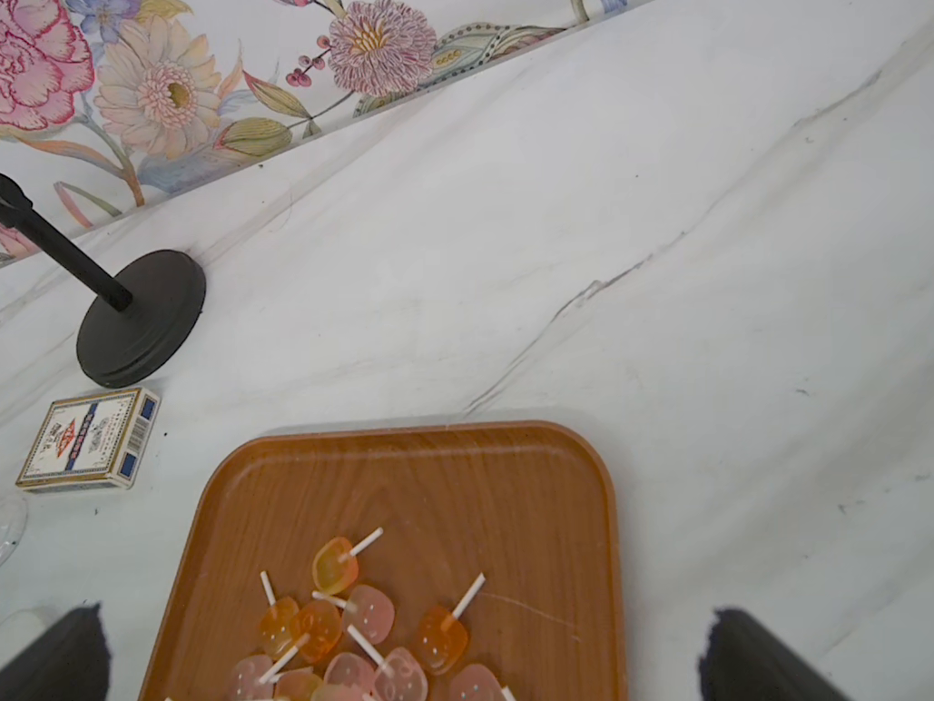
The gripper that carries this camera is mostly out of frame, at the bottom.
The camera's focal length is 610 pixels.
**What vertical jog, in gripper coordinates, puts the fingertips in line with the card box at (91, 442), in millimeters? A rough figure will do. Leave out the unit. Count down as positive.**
+165

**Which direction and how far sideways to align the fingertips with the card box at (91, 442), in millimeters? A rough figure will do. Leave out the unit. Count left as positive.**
+210

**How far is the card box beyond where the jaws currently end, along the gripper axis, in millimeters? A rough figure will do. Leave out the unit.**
258

